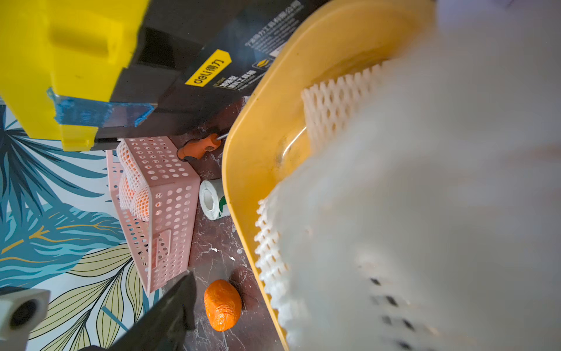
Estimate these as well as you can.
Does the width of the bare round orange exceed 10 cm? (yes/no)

no

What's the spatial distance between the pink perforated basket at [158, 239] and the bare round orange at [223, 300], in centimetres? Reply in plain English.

A string stretched from the pink perforated basket at [158, 239] to the bare round orange at [223, 300] would measure 14.2 cm.

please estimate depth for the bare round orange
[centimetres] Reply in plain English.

The camera sees the bare round orange at a depth of 28.3 cm.

